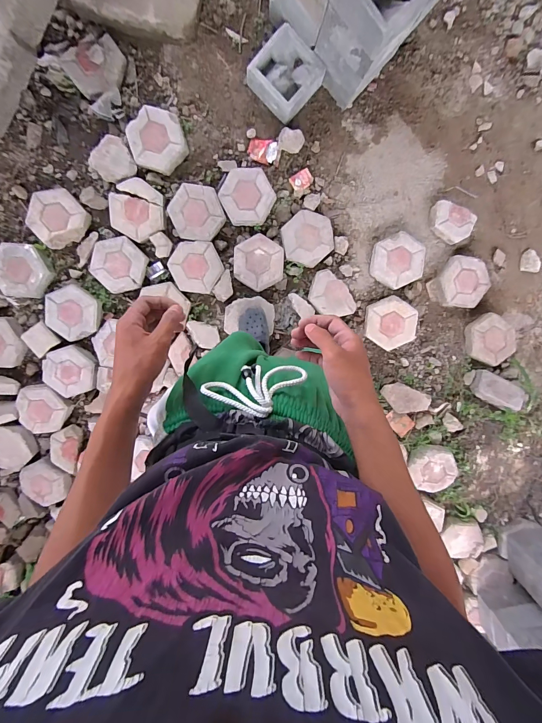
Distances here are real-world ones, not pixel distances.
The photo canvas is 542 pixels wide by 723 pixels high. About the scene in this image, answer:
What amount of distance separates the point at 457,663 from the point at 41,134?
1683mm

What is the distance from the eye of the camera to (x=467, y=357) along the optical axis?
140.8 centimetres

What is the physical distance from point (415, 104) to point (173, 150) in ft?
3.02

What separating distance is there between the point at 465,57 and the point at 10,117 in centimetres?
162.0

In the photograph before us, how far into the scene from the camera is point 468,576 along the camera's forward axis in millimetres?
1544

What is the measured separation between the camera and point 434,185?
51.25 inches

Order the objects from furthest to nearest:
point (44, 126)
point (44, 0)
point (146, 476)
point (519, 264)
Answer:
point (519, 264)
point (44, 126)
point (44, 0)
point (146, 476)

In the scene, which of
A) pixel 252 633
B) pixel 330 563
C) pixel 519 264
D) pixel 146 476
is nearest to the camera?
pixel 252 633

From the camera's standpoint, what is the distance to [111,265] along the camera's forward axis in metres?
1.27

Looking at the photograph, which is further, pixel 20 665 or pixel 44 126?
pixel 44 126

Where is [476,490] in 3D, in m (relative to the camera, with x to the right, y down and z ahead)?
(0.906, 0.570, 1.474)

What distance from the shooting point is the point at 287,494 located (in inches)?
11.76

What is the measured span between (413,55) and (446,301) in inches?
35.53

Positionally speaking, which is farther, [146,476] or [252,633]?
[146,476]

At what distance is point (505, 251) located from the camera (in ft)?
4.51

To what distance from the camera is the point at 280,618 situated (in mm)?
188

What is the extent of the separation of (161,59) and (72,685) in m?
1.61

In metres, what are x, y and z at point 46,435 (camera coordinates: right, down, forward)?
(-0.929, 0.305, 1.388)

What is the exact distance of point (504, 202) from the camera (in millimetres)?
1346

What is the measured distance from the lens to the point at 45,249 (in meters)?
1.26

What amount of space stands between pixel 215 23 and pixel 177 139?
0.39 m

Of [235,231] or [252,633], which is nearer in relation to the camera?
[252,633]

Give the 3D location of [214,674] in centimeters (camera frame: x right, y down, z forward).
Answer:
(-2.6, 14.4, 15.4)
